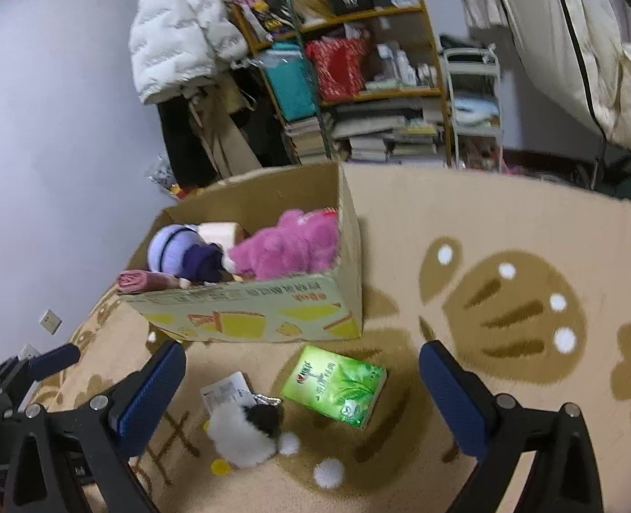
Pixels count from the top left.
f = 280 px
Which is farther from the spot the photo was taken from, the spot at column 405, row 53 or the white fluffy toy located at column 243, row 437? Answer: The spot at column 405, row 53
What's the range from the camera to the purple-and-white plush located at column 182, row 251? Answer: About 0.276 m
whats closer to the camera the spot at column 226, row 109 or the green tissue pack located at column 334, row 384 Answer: The green tissue pack located at column 334, row 384
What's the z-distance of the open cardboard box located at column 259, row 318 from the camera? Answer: About 0.241 m
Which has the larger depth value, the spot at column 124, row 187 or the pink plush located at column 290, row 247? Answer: The spot at column 124, row 187
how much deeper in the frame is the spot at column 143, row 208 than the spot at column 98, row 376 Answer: About 0.865 m
